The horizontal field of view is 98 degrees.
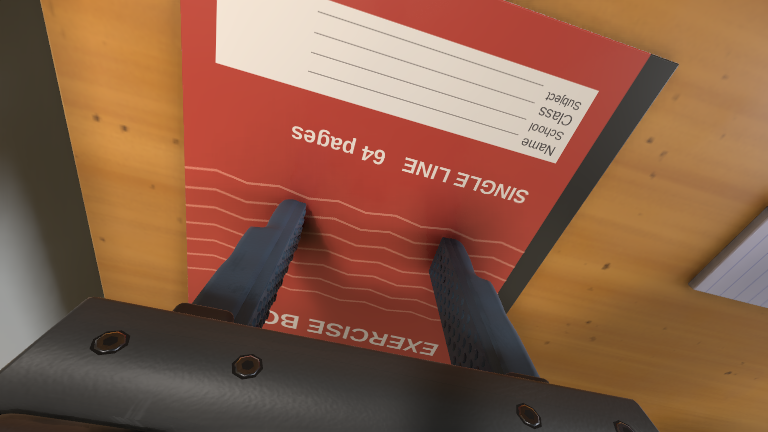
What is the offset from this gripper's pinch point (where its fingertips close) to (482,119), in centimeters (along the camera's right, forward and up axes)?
(4.3, -2.8, 4.6)

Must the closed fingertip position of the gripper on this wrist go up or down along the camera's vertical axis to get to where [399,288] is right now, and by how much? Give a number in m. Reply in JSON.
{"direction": "down", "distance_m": 0.027}

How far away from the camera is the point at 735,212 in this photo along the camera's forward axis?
150 millimetres

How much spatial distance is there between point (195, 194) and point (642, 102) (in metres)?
0.178

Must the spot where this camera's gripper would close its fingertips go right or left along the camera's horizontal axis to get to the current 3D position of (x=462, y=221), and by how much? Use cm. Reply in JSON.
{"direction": "right", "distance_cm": 4.1}

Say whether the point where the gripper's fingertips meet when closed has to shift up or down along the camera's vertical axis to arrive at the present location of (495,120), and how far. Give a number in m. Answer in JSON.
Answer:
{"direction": "up", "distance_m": 0.046}

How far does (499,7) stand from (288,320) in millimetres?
171

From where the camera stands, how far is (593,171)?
135 millimetres

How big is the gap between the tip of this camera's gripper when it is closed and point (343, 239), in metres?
0.013

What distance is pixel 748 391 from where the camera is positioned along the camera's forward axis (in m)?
0.221

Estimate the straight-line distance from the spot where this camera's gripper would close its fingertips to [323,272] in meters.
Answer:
0.032

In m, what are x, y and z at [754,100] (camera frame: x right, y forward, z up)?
(0.138, 0.125, 0.043)

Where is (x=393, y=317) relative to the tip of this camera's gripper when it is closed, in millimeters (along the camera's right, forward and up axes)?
(11, 28, -45)

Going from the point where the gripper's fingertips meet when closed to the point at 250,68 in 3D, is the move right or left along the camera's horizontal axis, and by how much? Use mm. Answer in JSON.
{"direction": "left", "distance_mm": 41}

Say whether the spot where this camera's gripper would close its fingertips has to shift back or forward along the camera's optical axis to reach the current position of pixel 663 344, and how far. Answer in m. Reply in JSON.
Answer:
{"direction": "forward", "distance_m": 0.045}

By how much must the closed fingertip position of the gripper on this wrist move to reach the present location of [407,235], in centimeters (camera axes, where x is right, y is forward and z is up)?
(1.7, 0.0, 0.1)

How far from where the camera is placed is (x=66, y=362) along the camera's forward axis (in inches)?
1.85

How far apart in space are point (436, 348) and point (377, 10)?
17.0 centimetres

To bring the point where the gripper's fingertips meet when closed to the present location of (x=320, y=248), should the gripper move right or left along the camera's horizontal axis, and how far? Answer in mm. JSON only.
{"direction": "left", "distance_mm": 24}

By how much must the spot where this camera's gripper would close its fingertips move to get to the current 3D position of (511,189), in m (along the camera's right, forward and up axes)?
(0.059, -0.013, 0.021)
